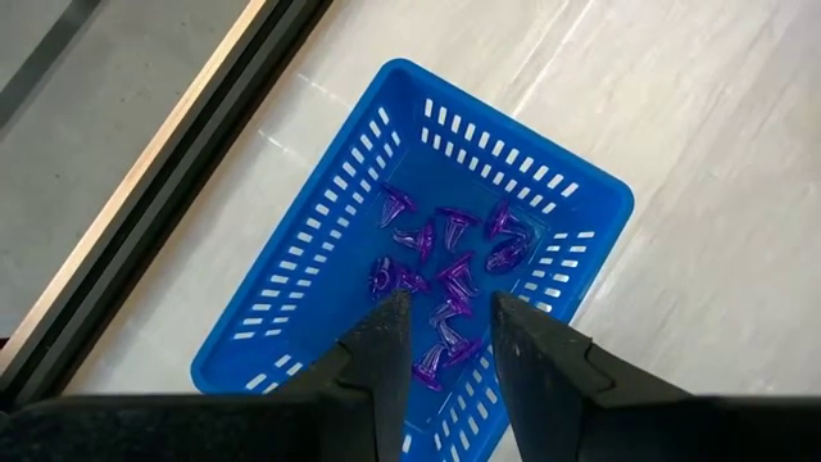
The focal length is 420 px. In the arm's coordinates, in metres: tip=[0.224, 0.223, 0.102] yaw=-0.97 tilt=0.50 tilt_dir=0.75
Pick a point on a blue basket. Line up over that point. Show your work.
Blue basket: pixel (423, 244)
Spot straight below the gripper: (452, 303)
Error right in the image ≈ -0.013 m
Error up in the image ≈ 0.030 m
Image right, in the arm's axes = (cos(yaw), sin(yaw)) = (cos(-0.97), sin(-0.97)) = (0.565, -0.825)
Image up, in the arm's axes = (-sin(yaw), cos(yaw)) = (0.825, 0.565)
Move = error right × image right + error up × image up = -0.013 × (0.565, -0.825) + 0.030 × (0.825, 0.565) = (0.017, 0.028) m
Target = tip + move = (0.224, 0.223) + (0.017, 0.028) = (0.241, 0.251) m
Length of the move = √(0.017² + 0.028²) = 0.033 m
Already lined up (within 0.02 m)? 0.033 ≥ 0.02, so no
